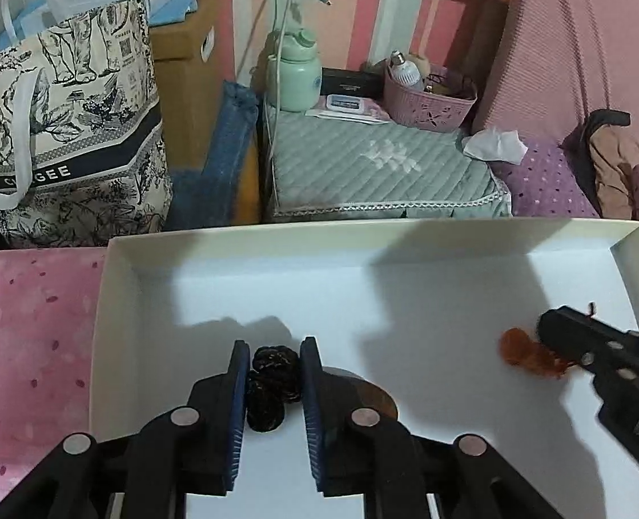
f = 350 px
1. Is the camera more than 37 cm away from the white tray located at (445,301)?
nope
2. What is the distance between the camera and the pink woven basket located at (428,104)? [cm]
64.8 cm
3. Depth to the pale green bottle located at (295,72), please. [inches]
23.6 in
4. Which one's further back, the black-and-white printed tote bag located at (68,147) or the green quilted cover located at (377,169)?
the green quilted cover
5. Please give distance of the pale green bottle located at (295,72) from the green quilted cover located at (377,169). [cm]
23.9 cm
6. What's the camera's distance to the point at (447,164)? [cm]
65.6 cm
